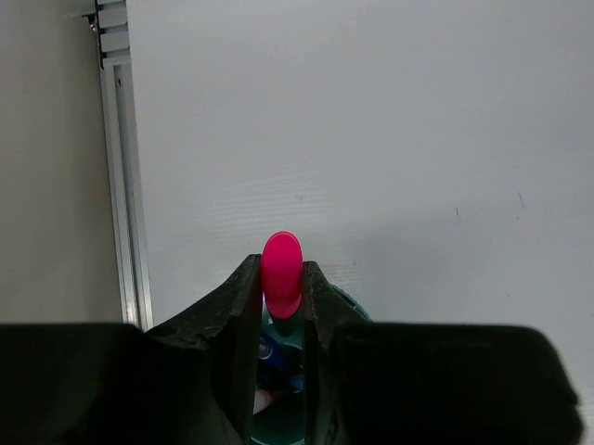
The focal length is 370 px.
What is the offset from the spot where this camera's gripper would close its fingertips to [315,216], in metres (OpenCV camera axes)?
(0.024, -0.026, 0.206)

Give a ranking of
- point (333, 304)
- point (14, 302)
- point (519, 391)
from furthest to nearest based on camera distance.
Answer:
point (14, 302)
point (333, 304)
point (519, 391)

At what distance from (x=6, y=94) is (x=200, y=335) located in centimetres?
41.0

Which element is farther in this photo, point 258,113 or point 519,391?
point 258,113

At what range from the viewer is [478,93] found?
0.368 meters

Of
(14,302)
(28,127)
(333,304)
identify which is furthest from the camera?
(28,127)

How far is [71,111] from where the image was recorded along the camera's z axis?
1.282ft

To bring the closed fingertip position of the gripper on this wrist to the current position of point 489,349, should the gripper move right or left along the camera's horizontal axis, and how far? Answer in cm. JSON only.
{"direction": "right", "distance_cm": 2.3}

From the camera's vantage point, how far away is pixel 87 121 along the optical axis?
0.399 metres

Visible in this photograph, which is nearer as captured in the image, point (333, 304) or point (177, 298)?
point (333, 304)

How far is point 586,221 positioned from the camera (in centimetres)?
34.9

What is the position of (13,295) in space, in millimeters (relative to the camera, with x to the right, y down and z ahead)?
(-263, 65, 335)

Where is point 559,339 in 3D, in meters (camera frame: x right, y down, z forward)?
(0.244, 0.106, 0.335)

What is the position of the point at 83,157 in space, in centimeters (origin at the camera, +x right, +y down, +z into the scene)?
(-23.1, -7.5, 39.2)

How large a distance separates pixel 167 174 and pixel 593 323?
43.1 centimetres

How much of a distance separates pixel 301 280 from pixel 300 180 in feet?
0.772

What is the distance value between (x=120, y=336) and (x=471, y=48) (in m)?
0.439

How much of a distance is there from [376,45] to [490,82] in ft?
0.402

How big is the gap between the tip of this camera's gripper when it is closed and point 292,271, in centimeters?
1.8

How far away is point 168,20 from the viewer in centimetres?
38.6

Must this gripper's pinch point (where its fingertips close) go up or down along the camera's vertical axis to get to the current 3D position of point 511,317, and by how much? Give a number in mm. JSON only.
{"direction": "down", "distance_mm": 69}

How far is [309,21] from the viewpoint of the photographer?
1.252ft

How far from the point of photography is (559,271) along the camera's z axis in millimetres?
343

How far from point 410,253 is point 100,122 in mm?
363

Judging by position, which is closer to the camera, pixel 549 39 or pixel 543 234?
pixel 543 234

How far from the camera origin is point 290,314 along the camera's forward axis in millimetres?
141

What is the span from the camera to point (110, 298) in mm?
376
